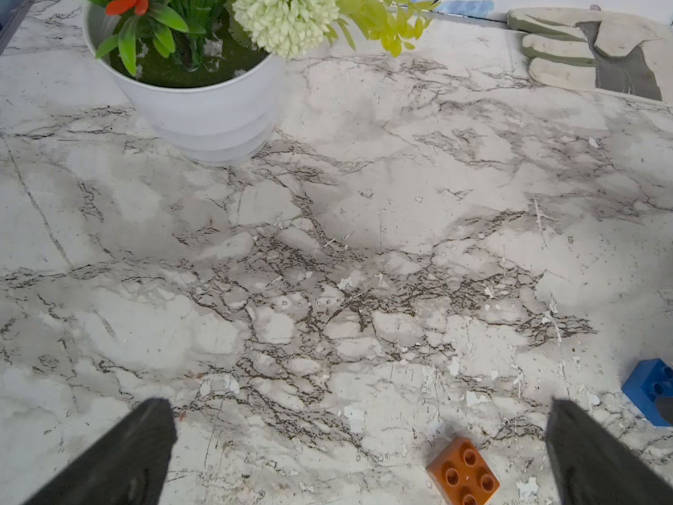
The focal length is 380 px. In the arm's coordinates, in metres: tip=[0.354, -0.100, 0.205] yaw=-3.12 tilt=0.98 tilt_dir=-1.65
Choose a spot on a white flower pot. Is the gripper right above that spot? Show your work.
White flower pot: at (217, 121)
Spot straight below the gripper: (314, 420)
Offset right in the image ≈ -0.076 m
Offset up in the image ≈ 0.165 m
Image right, in the arm's axes = (cos(yaw), sin(yaw)) = (cos(-3.12), sin(-3.12)) = (-1.000, -0.022)
Image up, in the arm's axes = (-sin(yaw), cos(yaw)) = (0.022, -1.000)
Move = offset right × image right + offset up × image up = -0.076 × (-1.000, -0.022) + 0.165 × (0.022, -1.000) = (0.080, -0.163) m
New position = tip + move = (0.354, -0.100) + (0.080, -0.163) = (0.434, -0.263) m
Length of the move = √(0.080² + (-0.163)²) = 0.182 m
Lined up (within 0.02 m)? 0.182 ≥ 0.02, so no
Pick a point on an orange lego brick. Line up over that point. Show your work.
Orange lego brick: at (460, 472)
Spot straight below the gripper: (314, 420)
Offset right in the image ≈ 0.092 m
Offset up in the image ≈ -0.028 m
Image right, in the arm's axes = (cos(yaw), sin(yaw)) = (cos(-3.12), sin(-3.12)) = (-1.000, -0.022)
Image up, in the arm's axes = (-sin(yaw), cos(yaw)) = (0.022, -1.000)
Move = offset right × image right + offset up × image up = 0.092 × (-1.000, -0.022) + (-0.028) × (0.022, -1.000) = (-0.093, 0.026) m
New position = tip + move = (0.354, -0.100) + (-0.093, 0.026) = (0.261, -0.074) m
Length of the move = √((-0.093)² + 0.026²) = 0.097 m
Lined up to begin with (within 0.02 m)? 0.097 ≥ 0.02, so no
